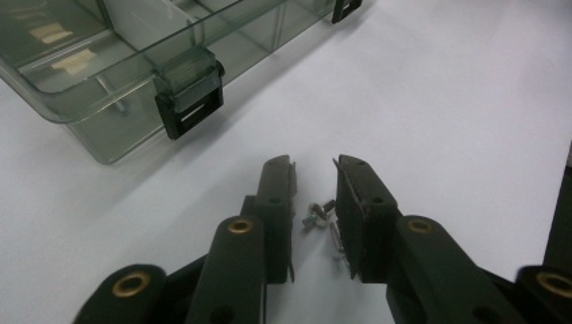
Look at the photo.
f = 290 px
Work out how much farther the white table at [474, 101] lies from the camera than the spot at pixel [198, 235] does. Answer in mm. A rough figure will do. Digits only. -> 62
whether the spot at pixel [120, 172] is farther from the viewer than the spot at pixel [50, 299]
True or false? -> True.
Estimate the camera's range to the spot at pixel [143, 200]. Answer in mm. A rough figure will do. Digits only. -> 106
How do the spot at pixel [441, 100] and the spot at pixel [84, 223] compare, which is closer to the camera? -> spot at pixel [84, 223]
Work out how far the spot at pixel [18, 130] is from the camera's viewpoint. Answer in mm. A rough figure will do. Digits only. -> 110
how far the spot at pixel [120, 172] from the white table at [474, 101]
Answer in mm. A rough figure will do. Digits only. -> 182
